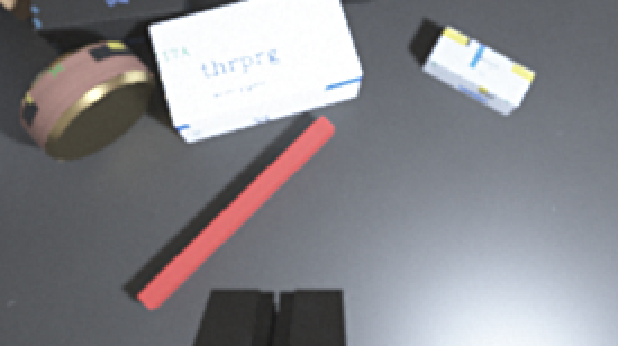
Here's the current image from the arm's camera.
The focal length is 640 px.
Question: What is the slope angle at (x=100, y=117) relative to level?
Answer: 90 degrees

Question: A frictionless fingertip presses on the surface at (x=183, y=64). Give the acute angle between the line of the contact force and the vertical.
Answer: 0 degrees

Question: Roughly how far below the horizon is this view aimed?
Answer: 80 degrees

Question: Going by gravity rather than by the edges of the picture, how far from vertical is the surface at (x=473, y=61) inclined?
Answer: 90 degrees

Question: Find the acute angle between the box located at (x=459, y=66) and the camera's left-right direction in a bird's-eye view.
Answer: 30 degrees

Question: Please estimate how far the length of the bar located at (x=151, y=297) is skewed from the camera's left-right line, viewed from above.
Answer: 45 degrees

